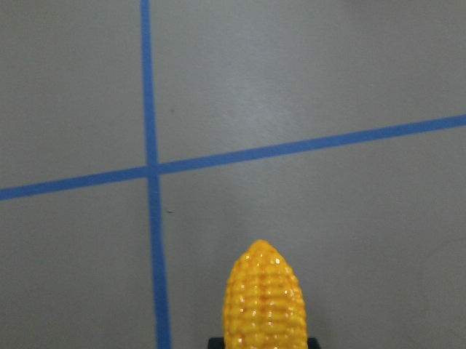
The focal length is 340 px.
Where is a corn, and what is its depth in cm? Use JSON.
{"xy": [264, 313], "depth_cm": 15.0}
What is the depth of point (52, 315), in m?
0.22
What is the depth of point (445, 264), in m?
0.23
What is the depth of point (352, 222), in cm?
24.1
